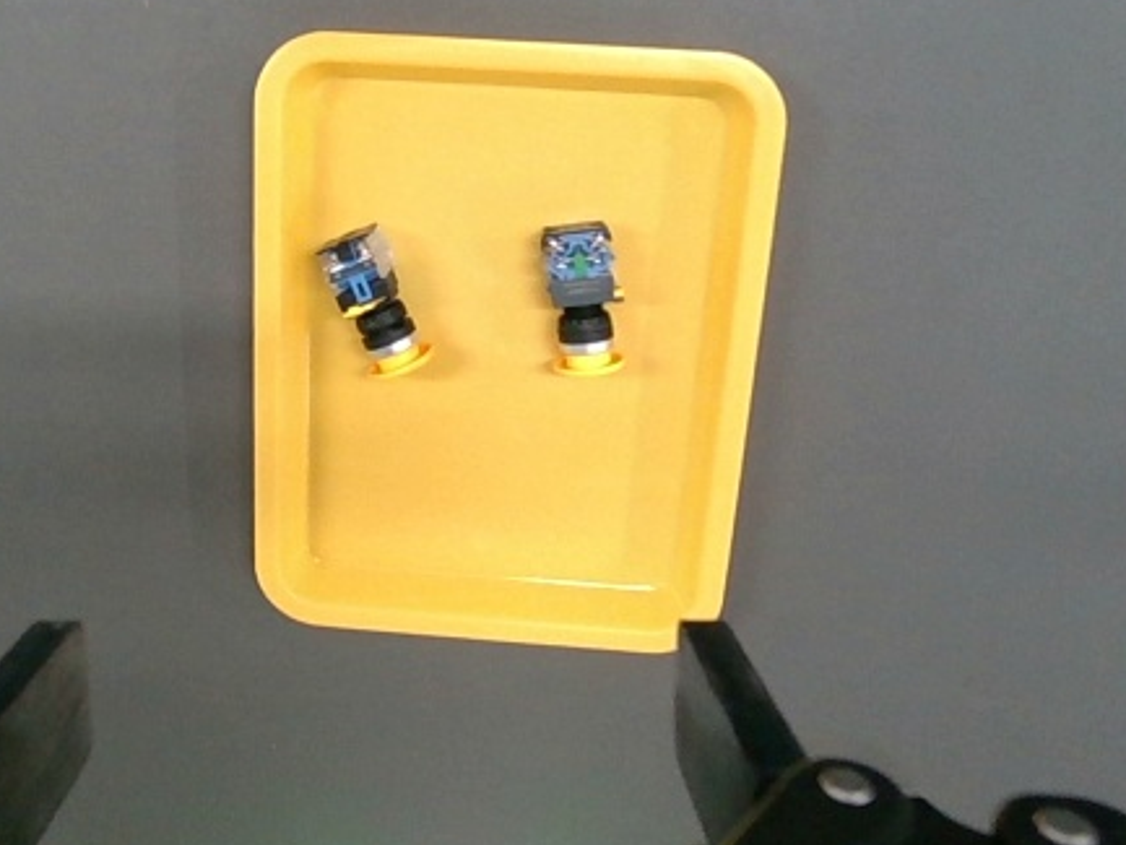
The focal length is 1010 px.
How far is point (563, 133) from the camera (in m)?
0.53
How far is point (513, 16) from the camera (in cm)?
51.7
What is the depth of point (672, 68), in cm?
50.0
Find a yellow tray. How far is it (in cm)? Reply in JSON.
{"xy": [492, 495], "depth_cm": 58.4}
